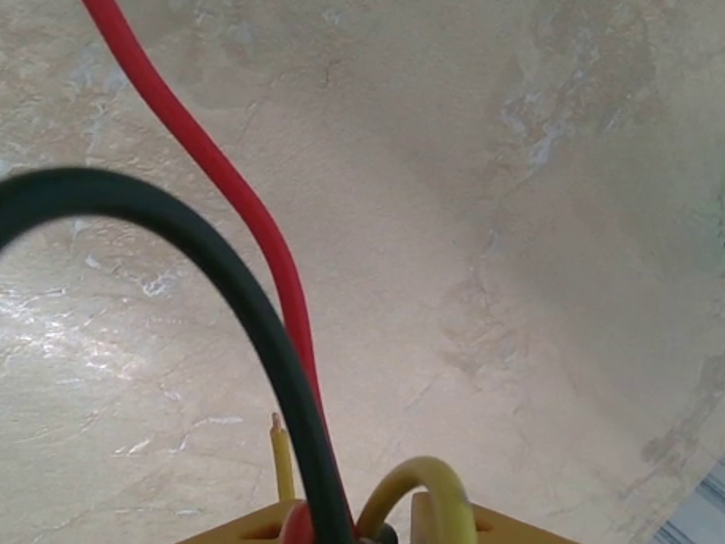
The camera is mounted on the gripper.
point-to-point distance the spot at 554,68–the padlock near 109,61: Padlock not visible
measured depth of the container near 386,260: Can't see any container
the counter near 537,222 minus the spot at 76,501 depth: 6.7 cm
